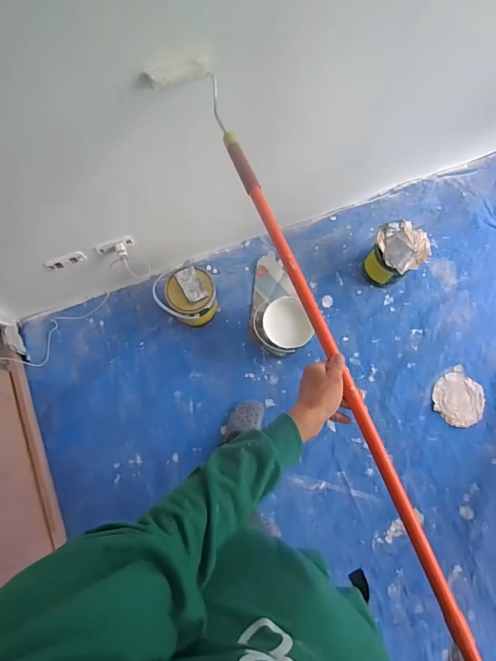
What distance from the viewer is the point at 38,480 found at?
3.982 ft

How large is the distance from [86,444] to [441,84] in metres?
1.79

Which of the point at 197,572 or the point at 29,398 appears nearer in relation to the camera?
the point at 197,572

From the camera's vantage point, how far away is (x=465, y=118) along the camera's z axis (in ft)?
4.99

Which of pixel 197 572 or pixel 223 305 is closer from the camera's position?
pixel 197 572

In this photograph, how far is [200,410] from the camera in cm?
137.8

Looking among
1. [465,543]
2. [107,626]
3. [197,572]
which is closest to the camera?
[107,626]

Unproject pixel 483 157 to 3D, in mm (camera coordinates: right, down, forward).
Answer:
(963, -705, 1614)

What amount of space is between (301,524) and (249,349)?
0.61m

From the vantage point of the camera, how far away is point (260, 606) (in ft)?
1.30

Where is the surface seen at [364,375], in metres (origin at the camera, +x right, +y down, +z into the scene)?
(0.416, 0.162, 1.417)

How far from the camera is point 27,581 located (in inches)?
10.10

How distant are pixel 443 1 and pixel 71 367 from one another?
1.75 m

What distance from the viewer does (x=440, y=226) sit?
1.56 m

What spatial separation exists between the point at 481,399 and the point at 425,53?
4.047ft

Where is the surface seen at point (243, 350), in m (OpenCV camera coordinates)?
(-0.018, 0.074, 1.436)

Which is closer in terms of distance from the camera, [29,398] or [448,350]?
[29,398]

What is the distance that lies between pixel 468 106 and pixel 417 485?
1407mm

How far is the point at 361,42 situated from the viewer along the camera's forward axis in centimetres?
134.6

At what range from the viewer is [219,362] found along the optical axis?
141.7 centimetres

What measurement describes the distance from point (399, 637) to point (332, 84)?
1.86m

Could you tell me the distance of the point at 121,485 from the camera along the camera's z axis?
4.286 feet

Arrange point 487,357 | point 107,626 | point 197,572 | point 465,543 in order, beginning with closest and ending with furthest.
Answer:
1. point 107,626
2. point 197,572
3. point 465,543
4. point 487,357
